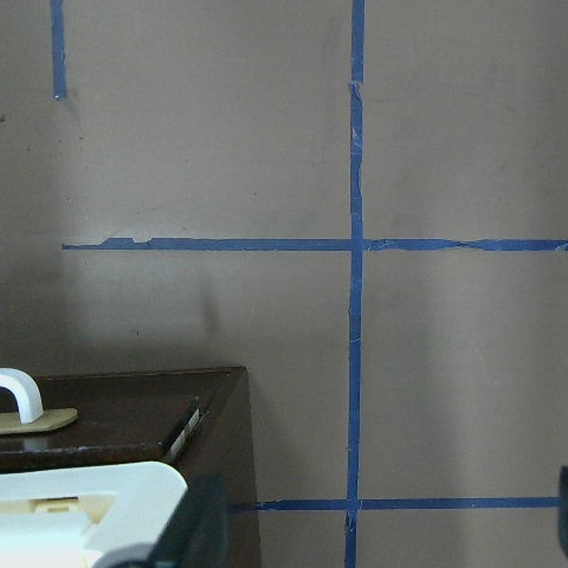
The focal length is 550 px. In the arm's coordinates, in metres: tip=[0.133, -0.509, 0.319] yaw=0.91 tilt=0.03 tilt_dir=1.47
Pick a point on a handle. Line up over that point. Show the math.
Handle: at (11, 379)
Going straight down, the gripper lands at: (353, 321)
Gap right in the image ≈ -0.227 m
Gap up in the image ≈ -0.014 m
Image right, in the arm's axes = (cos(yaw), sin(yaw)) = (cos(0.91), sin(0.91)) = (0.614, 0.790)
Image up, in the arm's axes = (-sin(yaw), cos(yaw)) = (-0.790, 0.614)
Move = gap right · image right + gap up · image up = -0.227 · (0.614, 0.790) + (-0.014) · (-0.790, 0.614) = (-0.128, -0.188) m
Goal = tip + move = (0.133, -0.509) + (-0.128, -0.188) = (0.005, -0.697) m
Length of the move = √((-0.128)² + (-0.188)²) = 0.227 m
Lined up already (within 0.02 m)? 0.227 ≥ 0.02, so no
